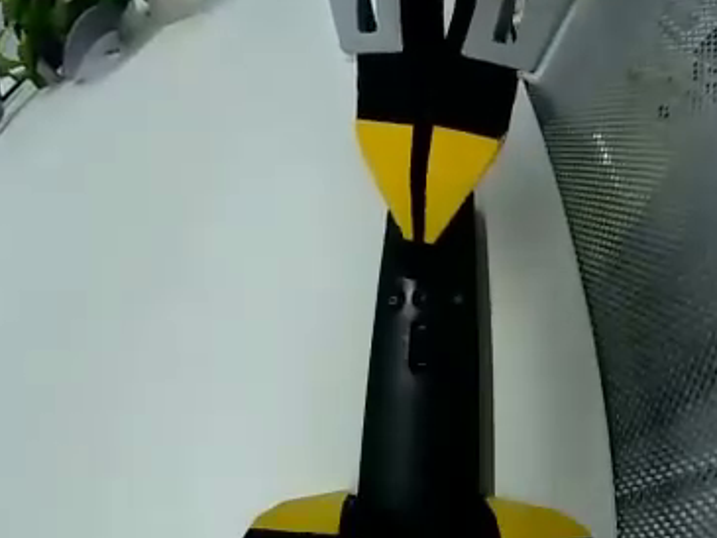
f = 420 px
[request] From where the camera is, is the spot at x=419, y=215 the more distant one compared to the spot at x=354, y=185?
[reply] no
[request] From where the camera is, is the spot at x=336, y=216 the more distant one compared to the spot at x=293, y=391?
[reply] yes
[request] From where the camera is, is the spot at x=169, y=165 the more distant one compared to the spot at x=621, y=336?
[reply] yes
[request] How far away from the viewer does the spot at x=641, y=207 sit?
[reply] 137 mm
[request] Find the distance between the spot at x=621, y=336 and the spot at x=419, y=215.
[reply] 91 mm
